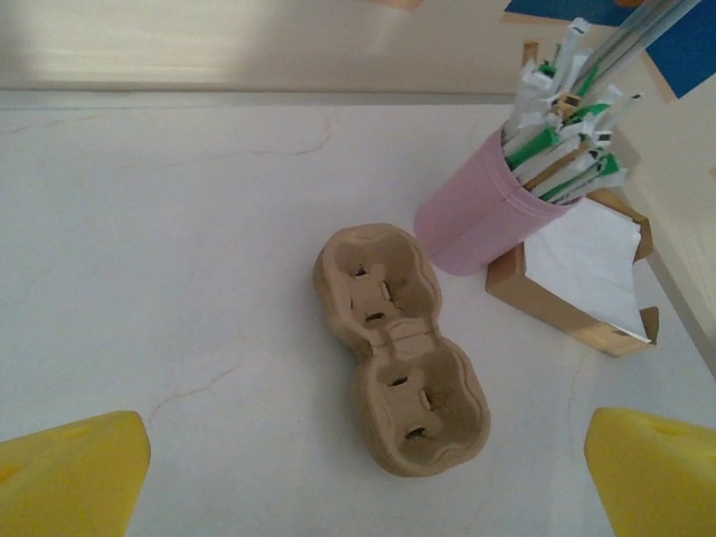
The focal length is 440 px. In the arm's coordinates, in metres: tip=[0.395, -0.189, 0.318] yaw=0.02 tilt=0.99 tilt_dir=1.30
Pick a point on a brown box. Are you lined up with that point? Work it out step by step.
Brown box: at (508, 284)
Going straight down, the gripper lands at: (213, 478)
Gap right in the picture ≈ 0.291 m
Gap up in the picture ≈ 0.198 m
Picture right, in the arm's axes = (cos(yaw), sin(yaw)) = (cos(0.02), sin(0.02)) = (1.000, 0.020)
Picture up, in the arm's axes = (-sin(yaw), cos(yaw)) = (-0.020, 1.000)
Move = gap right × picture right + gap up × picture up = 0.291 × (1.000, 0.020) + 0.198 × (-0.020, 1.000) = (0.287, 0.204) m
Target = tip + move = (0.395, -0.189) + (0.287, 0.204) = (0.682, 0.015) m
Length of the move = √(0.287² + 0.204²) = 0.352 m
Lined up (within 0.02 m)? 0.352 ≥ 0.02, so no
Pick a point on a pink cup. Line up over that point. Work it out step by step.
Pink cup: at (481, 213)
Going straight down, the gripper lands at: (213, 478)
Gap right in the picture ≈ 0.206 m
Gap up in the picture ≈ 0.228 m
Picture right, in the arm's axes = (cos(yaw), sin(yaw)) = (cos(0.02), sin(0.02)) = (1.000, 0.020)
Picture up, in the arm's axes = (-sin(yaw), cos(yaw)) = (-0.020, 1.000)
Move = gap right × picture right + gap up × picture up = 0.206 × (1.000, 0.020) + 0.228 × (-0.020, 1.000) = (0.201, 0.232) m
Target = tip + move = (0.395, -0.189) + (0.201, 0.232) = (0.596, 0.043) m
Length of the move = √(0.201² + 0.232²) = 0.307 m
Lined up to begin with (within 0.02 m)? 0.307 ≥ 0.02, so no
